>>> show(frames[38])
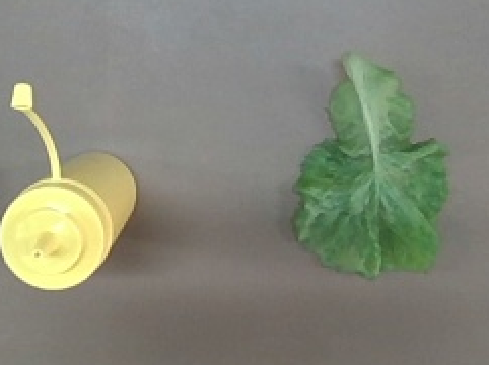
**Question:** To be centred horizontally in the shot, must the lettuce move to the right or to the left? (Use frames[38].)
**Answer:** left

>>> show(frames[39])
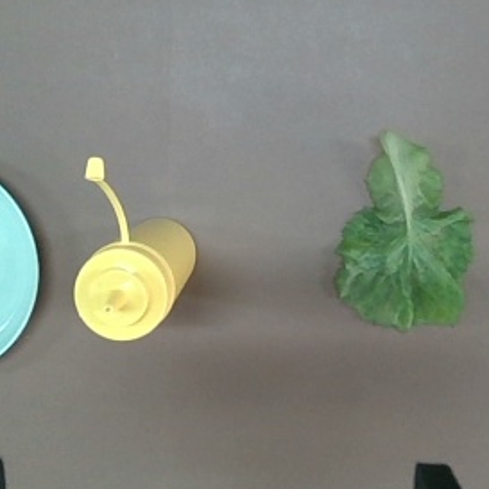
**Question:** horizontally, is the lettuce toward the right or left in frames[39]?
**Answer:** right

